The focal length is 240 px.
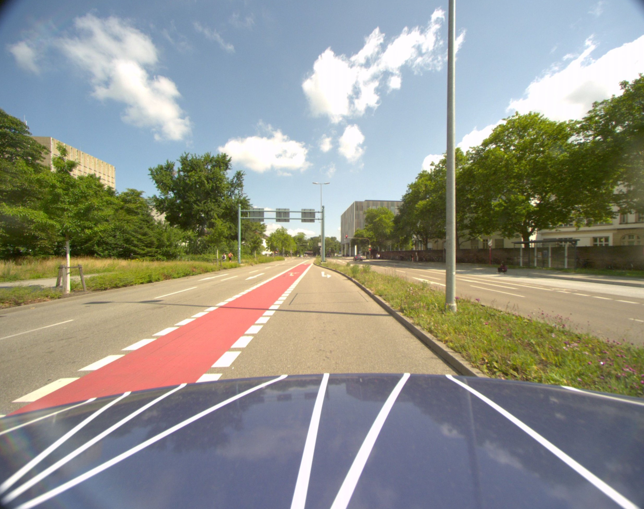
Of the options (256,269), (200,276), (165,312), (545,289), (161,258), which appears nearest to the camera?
(165,312)

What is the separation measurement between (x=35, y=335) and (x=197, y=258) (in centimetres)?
3087

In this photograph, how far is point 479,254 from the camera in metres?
34.2

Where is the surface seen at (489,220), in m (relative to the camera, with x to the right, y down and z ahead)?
(19.26, -3.90, 26.93)

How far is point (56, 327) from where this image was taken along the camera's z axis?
242 inches

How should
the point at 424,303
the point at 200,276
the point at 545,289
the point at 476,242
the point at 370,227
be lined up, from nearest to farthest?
the point at 424,303 → the point at 545,289 → the point at 200,276 → the point at 476,242 → the point at 370,227

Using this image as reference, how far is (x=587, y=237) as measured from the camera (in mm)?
43952

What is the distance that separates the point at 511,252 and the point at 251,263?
34018 mm

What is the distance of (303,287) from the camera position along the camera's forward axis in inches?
477

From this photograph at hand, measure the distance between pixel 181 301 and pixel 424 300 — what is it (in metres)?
8.71

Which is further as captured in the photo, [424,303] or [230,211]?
[230,211]

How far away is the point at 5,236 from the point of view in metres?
15.7

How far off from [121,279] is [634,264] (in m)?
38.9

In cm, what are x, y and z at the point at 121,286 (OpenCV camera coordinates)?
(-977, 158, 1186)

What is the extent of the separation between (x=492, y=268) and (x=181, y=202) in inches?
1608

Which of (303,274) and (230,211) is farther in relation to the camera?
(230,211)

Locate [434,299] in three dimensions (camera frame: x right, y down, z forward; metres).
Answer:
(3.02, 1.21, 6.34)

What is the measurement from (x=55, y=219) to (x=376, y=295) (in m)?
12.9

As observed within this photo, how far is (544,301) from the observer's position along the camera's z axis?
829 centimetres

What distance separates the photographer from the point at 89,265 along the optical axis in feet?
60.5

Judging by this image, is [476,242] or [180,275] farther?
[476,242]

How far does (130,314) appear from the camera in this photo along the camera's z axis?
285 inches

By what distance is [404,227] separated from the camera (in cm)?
4524
